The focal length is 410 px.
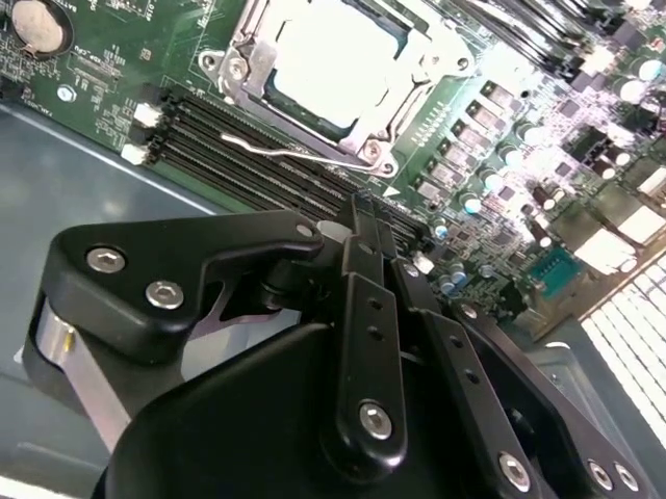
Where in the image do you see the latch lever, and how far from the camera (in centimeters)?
(254, 149), 19.7 centimeters

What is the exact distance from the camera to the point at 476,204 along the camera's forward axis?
0.661 feet

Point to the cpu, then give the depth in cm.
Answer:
(332, 53), 16.8 cm

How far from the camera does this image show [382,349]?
79 mm

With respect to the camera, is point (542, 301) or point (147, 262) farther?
point (542, 301)

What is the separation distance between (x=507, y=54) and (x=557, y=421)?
14.9 cm

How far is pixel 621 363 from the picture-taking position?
0.175m

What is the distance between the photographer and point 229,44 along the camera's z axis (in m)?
0.170

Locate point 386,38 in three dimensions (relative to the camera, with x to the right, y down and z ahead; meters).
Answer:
(0.022, -0.084, 0.165)

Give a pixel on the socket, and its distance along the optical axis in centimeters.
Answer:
(365, 129), 18.5 centimeters

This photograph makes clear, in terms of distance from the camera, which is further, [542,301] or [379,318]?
[542,301]

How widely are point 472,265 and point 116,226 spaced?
19.4cm

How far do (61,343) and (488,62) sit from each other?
181mm

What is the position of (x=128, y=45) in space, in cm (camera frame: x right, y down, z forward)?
(-8.8, -8.7, 17.6)

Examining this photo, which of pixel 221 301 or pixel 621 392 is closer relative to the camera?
pixel 221 301

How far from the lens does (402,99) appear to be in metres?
0.179

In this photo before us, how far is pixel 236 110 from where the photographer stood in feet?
0.619

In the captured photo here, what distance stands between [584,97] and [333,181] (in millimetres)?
118

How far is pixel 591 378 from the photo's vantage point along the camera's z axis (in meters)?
0.183

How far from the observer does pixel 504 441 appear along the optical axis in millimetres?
69
